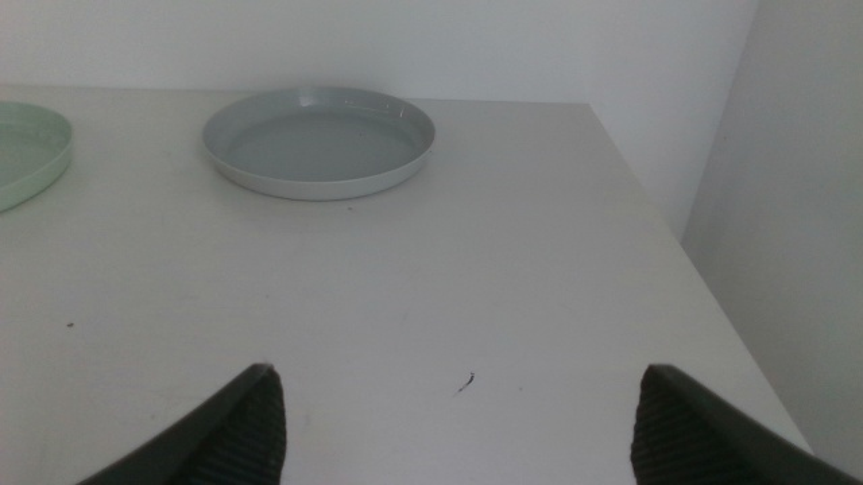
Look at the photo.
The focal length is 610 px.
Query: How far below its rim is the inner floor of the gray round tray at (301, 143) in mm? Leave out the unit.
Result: 18
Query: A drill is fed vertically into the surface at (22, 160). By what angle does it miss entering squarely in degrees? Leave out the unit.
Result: 1
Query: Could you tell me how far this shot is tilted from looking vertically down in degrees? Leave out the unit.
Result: 55
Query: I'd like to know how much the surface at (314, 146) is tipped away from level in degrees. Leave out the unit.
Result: 1
